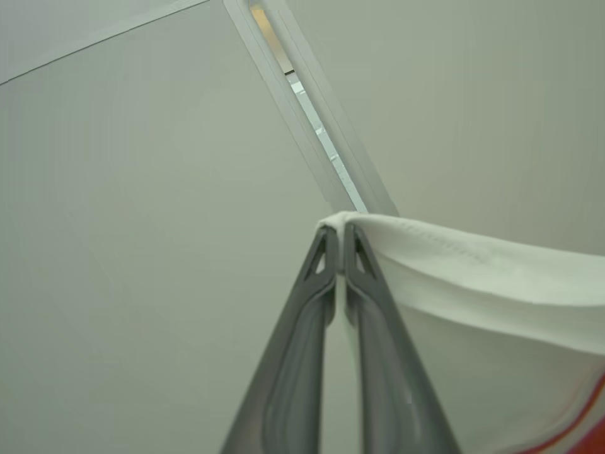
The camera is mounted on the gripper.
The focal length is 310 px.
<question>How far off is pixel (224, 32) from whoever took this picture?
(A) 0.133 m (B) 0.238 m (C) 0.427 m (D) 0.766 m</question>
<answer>(C) 0.427 m</answer>
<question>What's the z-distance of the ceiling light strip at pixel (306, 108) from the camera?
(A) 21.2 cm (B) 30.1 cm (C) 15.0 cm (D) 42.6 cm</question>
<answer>(D) 42.6 cm</answer>
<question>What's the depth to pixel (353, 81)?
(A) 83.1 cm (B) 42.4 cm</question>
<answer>(B) 42.4 cm</answer>
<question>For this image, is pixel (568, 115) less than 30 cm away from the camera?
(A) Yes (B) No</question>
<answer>(B) No</answer>
